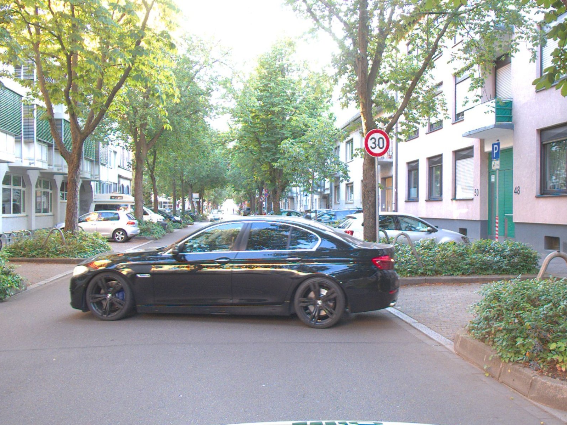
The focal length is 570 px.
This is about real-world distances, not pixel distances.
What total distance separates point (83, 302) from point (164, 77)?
13.7 meters

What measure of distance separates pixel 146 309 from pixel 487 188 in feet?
52.7

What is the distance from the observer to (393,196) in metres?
31.9

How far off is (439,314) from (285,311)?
2424 mm

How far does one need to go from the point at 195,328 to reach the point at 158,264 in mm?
1096

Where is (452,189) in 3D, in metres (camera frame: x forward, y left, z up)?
(23.59, -7.02, 0.92)

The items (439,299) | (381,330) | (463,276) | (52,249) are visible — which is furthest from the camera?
(52,249)

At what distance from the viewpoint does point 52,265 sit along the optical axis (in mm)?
16462

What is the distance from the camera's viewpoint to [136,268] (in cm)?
805

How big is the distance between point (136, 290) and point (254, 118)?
31.0 metres

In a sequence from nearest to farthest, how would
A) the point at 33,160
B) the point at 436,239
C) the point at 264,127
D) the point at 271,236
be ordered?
the point at 271,236, the point at 436,239, the point at 33,160, the point at 264,127

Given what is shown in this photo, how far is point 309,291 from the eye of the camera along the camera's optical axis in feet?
26.1

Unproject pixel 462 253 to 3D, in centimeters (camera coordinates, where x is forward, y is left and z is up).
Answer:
(1283, -406, -88)

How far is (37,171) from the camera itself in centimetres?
3246

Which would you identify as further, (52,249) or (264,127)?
(264,127)

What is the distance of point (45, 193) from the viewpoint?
36.5 metres

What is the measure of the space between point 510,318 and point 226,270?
3.75 m

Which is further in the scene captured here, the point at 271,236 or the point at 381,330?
the point at 271,236

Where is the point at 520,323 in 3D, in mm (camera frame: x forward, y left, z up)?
(5358, -2251, -1007)

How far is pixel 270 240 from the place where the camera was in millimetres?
8871

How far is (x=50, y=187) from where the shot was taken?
3573cm

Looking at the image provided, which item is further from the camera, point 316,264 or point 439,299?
point 439,299

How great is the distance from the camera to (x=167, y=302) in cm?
798
